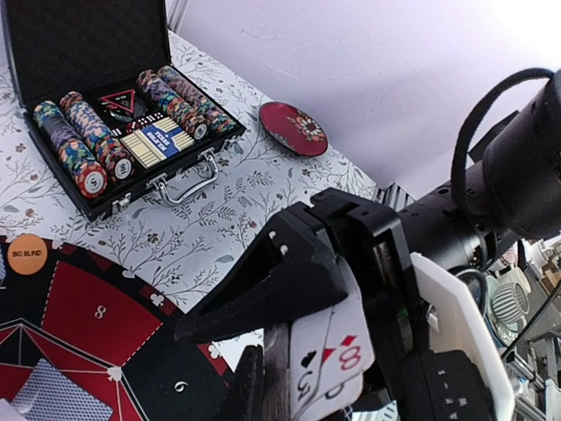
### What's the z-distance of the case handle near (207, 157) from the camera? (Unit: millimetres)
About 424 millimeters.

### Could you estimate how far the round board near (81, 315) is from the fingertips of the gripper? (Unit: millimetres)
About 255 millimeters.

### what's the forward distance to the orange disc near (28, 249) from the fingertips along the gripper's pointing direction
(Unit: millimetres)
About 136 millimeters.

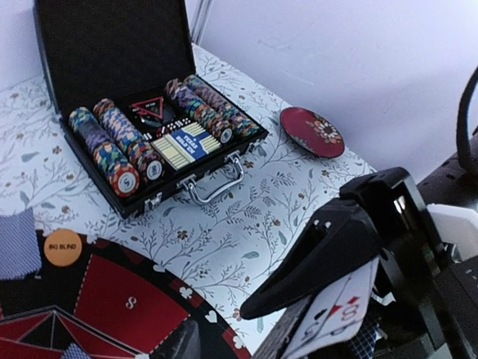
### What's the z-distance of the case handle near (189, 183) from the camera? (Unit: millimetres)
About 370 millimeters.

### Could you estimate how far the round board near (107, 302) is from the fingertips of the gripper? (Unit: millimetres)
About 238 millimeters.

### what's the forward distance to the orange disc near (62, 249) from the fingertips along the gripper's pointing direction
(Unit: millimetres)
About 150 millimeters.

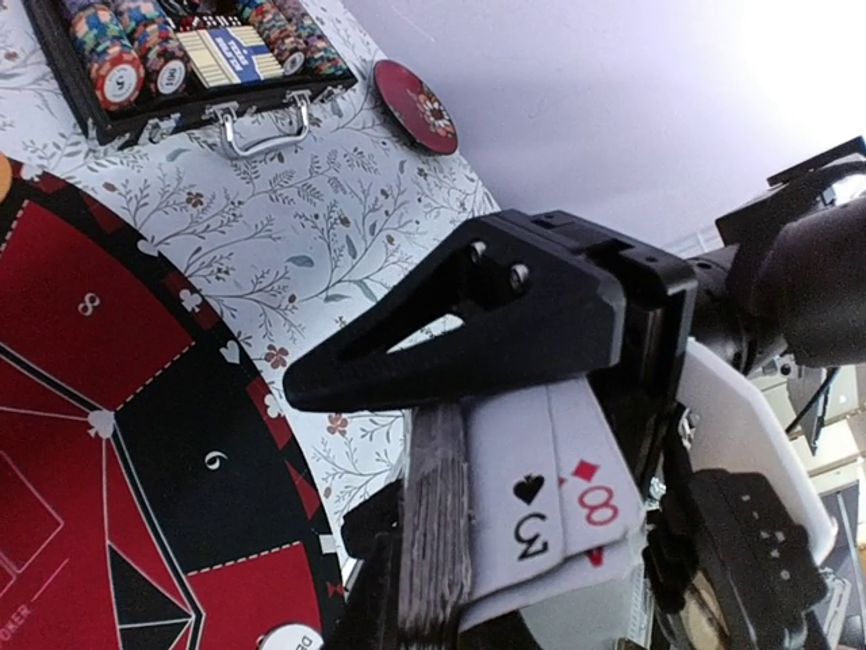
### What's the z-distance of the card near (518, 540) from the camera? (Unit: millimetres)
About 71 millimeters.

